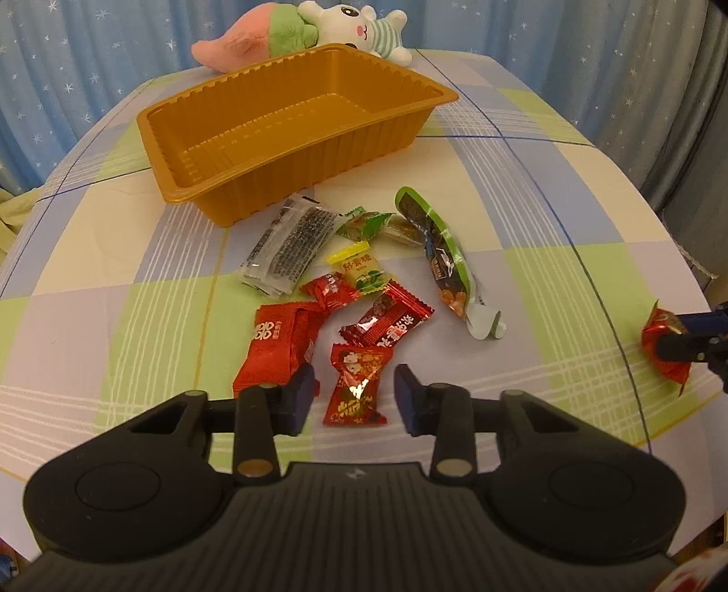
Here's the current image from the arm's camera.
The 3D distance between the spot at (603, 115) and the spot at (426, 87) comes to 98.3 centimetres.
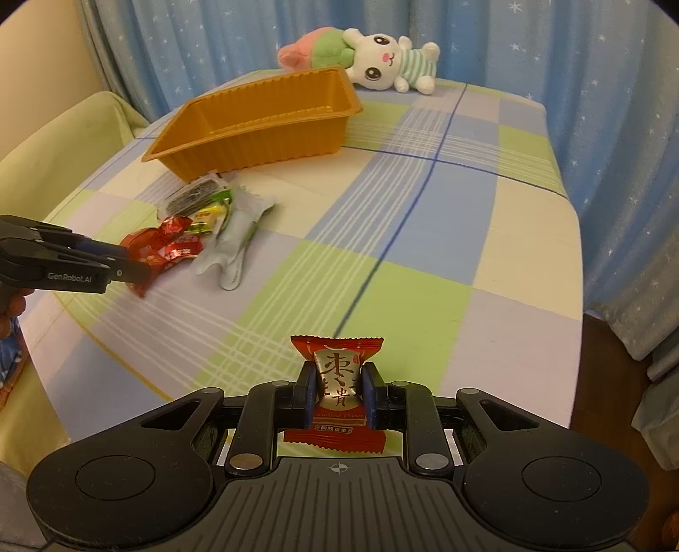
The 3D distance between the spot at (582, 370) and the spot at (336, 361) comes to 119.8 centimetres.
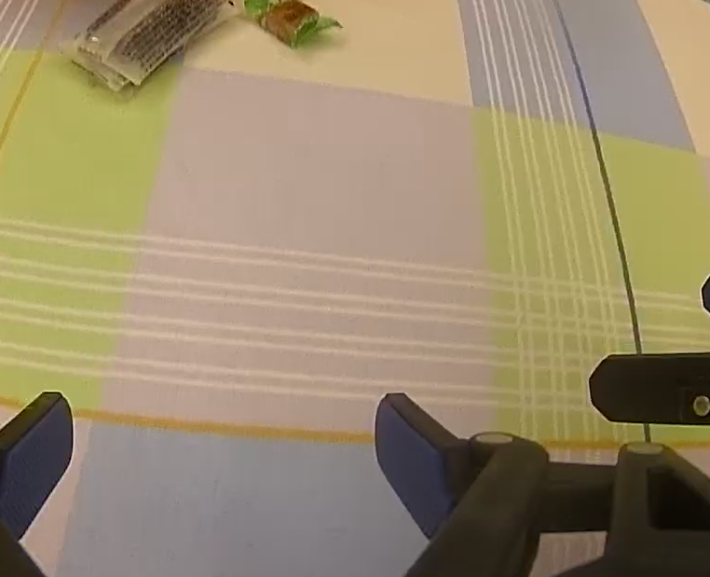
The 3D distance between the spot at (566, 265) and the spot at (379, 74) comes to 13.3 centimetres.
